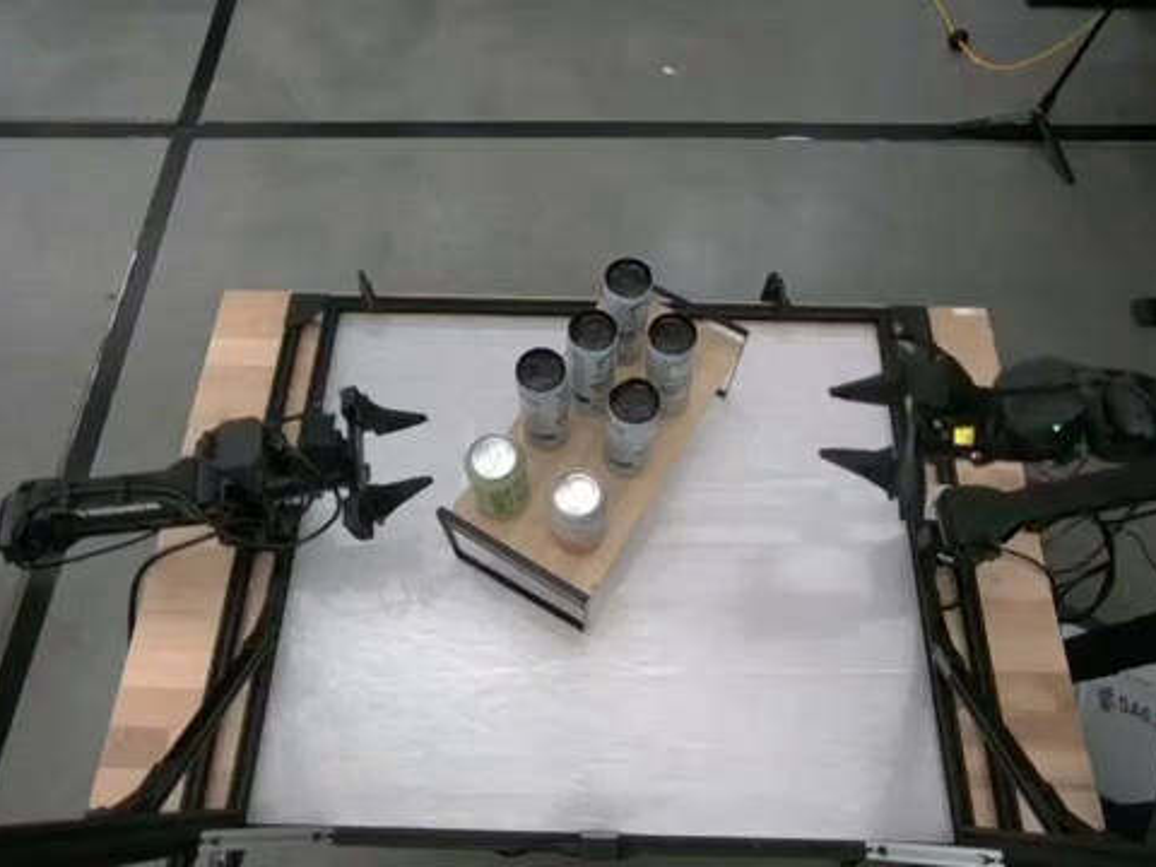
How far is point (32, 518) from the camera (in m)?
0.849
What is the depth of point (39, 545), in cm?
88.5
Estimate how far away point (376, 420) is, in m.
0.914
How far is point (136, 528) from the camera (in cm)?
92.9
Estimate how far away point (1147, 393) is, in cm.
63.6
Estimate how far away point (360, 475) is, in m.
0.882
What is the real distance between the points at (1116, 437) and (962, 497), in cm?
29.5
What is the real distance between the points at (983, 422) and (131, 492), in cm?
89.0
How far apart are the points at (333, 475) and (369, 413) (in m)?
0.087
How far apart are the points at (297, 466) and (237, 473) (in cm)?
7.2
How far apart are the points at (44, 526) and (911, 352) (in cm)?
95.9
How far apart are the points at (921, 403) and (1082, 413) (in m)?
0.124
